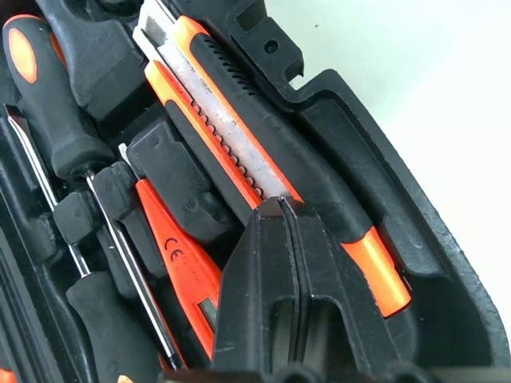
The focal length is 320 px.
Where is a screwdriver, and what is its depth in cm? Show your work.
Pixel: (194, 273)
Opposite edges: (166, 266), (205, 251)
Span in pixels = sqrt((205 - 166)^2 + (266 - 251)^2) = 42 px
Physical span: about 1.5 cm
Depth = focal length * physical span / span in pixels = 320 * 1.5 / 42 = 11.4 cm
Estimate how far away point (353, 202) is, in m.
0.098
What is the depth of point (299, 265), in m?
0.065
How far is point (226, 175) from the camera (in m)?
0.109
